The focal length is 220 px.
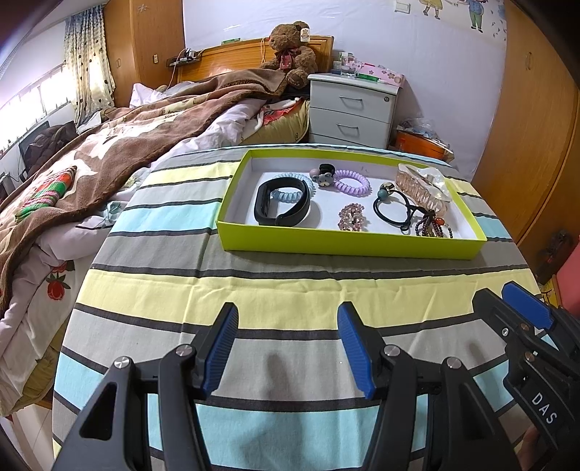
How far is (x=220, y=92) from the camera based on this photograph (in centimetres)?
79.4

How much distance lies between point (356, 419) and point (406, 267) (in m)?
0.139

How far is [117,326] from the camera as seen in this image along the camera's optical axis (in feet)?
0.471

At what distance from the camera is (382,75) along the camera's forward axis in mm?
819

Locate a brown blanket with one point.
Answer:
(109,152)

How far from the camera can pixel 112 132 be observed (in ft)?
2.632

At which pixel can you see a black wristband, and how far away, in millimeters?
(283, 203), 240 millimeters

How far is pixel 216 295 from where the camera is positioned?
0.554ft

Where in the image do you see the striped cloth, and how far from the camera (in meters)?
[254,290], 0.173 meters

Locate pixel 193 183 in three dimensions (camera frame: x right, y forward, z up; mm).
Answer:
(-129, 278, 90)

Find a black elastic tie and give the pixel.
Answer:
[397,208]

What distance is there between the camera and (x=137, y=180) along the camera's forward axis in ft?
1.341

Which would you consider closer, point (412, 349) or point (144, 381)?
point (144, 381)

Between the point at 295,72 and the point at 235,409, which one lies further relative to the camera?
the point at 295,72

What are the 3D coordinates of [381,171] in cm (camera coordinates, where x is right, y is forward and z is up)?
(13.3, 27.9, 10.8)

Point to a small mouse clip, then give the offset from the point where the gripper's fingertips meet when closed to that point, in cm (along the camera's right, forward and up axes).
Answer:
(325, 176), offset (4.5, 11.6, 11.9)

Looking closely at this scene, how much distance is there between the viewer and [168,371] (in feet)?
0.207

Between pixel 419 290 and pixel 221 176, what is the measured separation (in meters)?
0.273

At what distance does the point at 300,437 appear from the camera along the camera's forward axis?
101 millimetres

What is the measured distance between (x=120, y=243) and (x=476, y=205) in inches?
19.99

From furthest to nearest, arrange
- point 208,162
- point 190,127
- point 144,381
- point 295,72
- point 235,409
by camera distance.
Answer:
point 295,72, point 190,127, point 208,162, point 235,409, point 144,381

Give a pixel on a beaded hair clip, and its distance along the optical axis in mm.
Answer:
[351, 216], 223 mm

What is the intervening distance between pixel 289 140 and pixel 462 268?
0.892 metres
